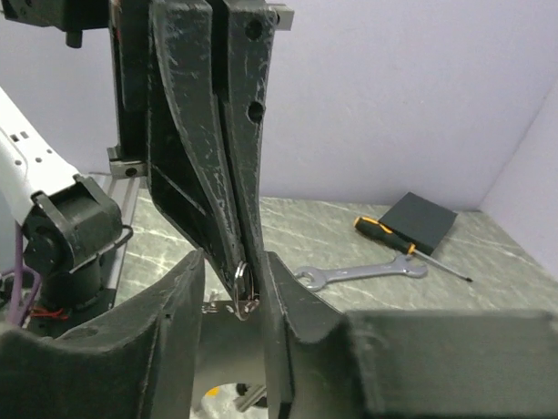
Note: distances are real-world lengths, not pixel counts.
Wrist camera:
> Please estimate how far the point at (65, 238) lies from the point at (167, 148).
221 millimetres.
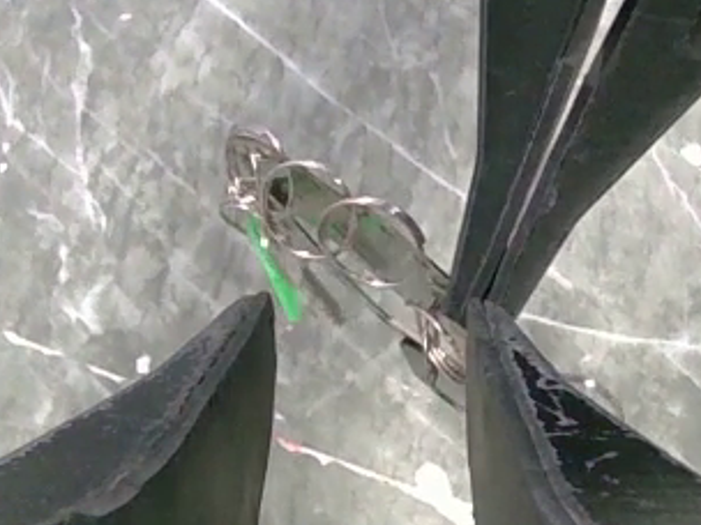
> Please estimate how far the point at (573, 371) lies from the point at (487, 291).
213 millimetres.
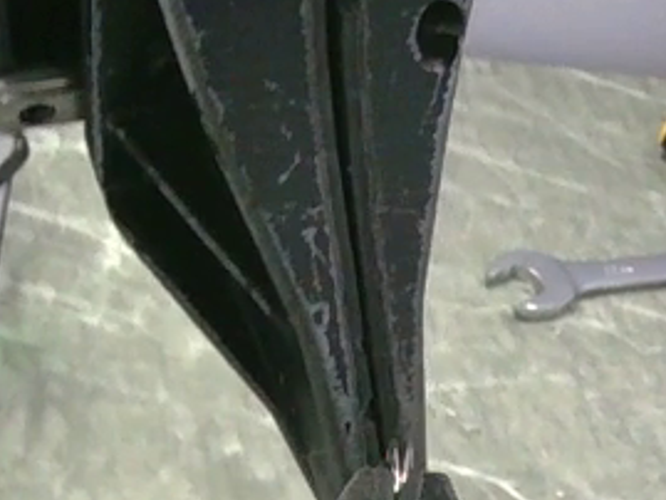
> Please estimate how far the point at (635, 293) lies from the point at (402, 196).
438 millimetres.
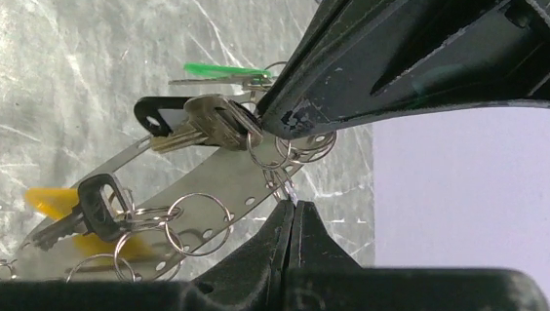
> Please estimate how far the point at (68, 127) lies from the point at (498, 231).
652 millimetres.
